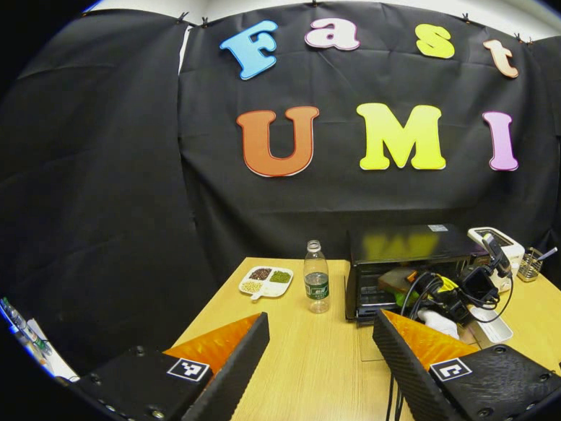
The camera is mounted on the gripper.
Q: At what distance from the camera does the white toaster @ (x=515, y=252) appear, in inches? Round it. Number only.
A: 13
Q: How far does the black oven @ (x=404, y=256) lie from the point of view of this shot, in inches? Round it. Number only.
A: 16
Q: Say the depth of the wooden worktop @ (x=314, y=378). (Unit: inches) Round it. Number only.
A: 13
Q: Let me know the depth of the divided dish @ (x=266, y=281). (Unit: inches) Round it. Number only.
A: 26
